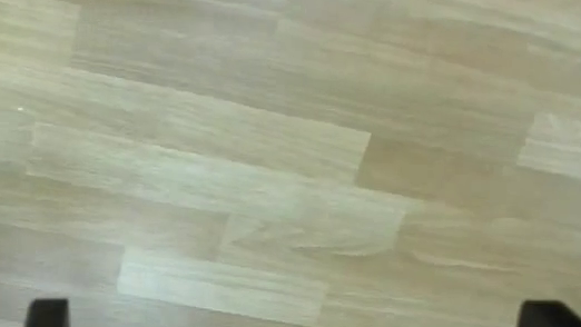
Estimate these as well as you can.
Query: What is the distance between the camera and the point at (434, 200) (mm)? Answer in a sentence.
Result: Seen from the camera, the point at (434, 200) lies at a depth of 416 millimetres.
Query: Straight-line distance, the point at (117, 325) to the point at (131, 303) (mm)? Answer in a sentence.
Result: The vector from the point at (117, 325) to the point at (131, 303) has a length of 15 millimetres.
Query: What's the range from the camera to the point at (391, 15) (mm)? Answer in a sentence.
Result: From the viewpoint of this photo, the point at (391, 15) is 373 millimetres away.
Query: i need the depth for the point at (354, 237)
Use mm. Answer in a sentence.
Result: The z-distance from the camera to the point at (354, 237) is 414 millimetres.
Query: Does the point at (49, 205) lie beyond 200 millimetres of the camera? True or false?
Result: True.
Query: In this picture, how far from the camera is the point at (275, 53) (mm)? Answer in a sentence.
Result: As far as I can tell, the point at (275, 53) is 367 millimetres from the camera.
